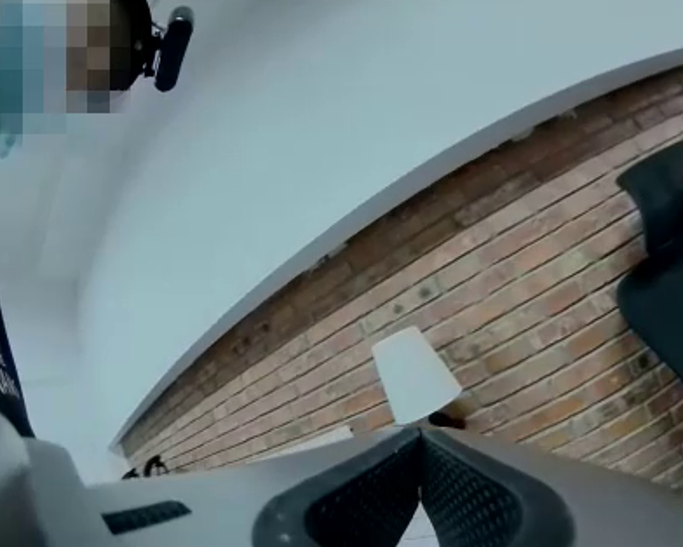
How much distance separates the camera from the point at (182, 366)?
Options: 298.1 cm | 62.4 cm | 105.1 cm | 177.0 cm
105.1 cm
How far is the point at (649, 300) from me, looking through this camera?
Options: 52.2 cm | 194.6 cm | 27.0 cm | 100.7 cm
27.0 cm
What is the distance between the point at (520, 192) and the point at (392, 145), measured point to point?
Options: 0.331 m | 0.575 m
0.331 m
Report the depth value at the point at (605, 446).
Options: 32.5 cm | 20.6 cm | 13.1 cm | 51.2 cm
32.5 cm
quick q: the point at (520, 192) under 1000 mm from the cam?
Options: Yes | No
Yes
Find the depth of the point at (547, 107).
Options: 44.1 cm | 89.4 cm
44.1 cm
